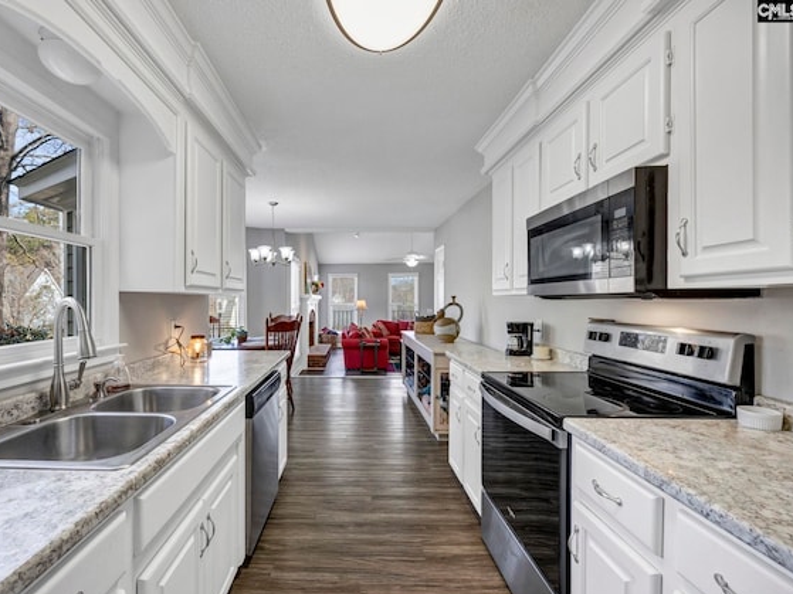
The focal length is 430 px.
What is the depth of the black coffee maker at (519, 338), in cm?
304.5
